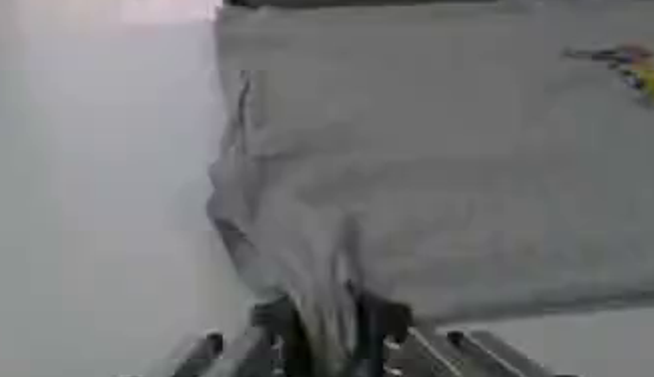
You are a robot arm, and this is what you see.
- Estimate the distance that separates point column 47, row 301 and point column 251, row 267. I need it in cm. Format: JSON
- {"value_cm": 7.5}
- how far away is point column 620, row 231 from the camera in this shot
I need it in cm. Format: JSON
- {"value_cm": 28.1}
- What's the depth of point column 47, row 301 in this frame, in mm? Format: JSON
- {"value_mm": 236}
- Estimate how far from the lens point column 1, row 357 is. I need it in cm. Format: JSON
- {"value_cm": 21.1}
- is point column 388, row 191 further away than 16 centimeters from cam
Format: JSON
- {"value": true}
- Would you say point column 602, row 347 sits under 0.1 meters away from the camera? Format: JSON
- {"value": false}
